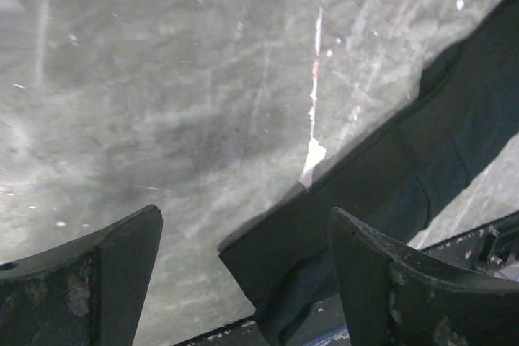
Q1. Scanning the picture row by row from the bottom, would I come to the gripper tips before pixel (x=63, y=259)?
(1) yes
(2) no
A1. (2)

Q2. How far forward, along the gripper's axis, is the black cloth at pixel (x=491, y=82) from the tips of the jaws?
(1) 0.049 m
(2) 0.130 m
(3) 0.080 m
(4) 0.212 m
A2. (2)

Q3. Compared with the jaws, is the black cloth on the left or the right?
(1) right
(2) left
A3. (1)

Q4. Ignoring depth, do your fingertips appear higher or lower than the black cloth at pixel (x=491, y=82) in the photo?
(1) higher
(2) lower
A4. (2)

